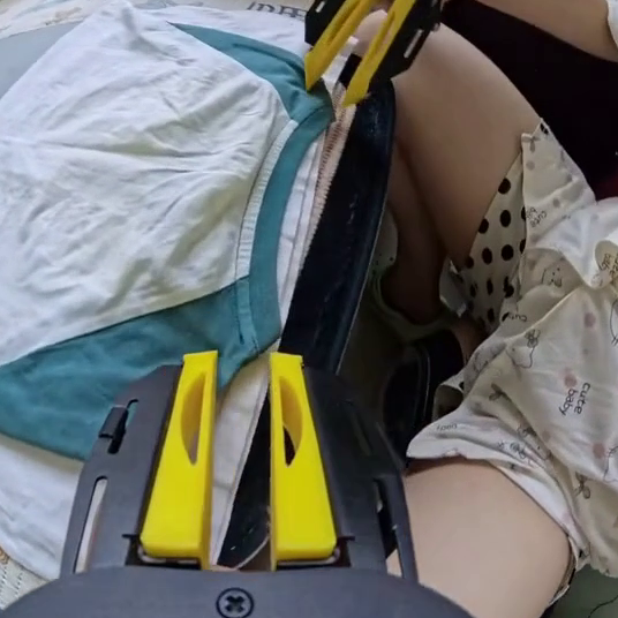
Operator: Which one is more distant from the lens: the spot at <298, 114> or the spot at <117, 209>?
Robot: The spot at <298, 114>.
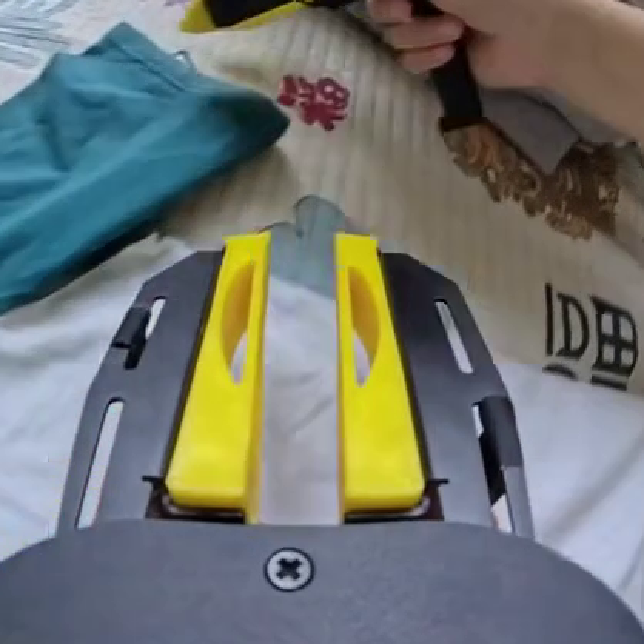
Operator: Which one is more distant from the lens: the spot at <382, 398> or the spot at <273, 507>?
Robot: The spot at <273, 507>.
